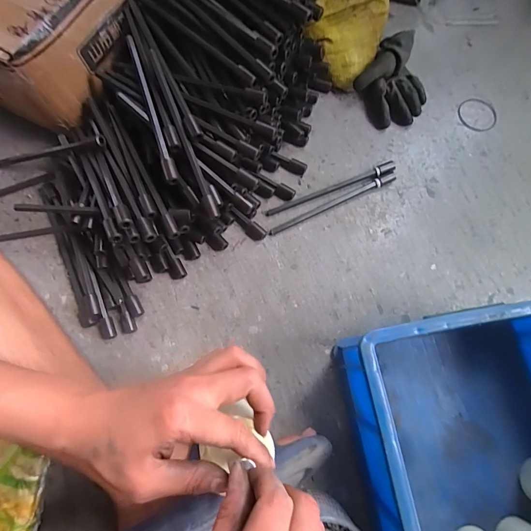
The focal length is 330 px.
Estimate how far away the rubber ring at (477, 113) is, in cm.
61.6
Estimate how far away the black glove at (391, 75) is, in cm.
59.6
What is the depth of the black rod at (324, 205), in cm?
53.9
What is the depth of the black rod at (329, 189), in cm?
54.9
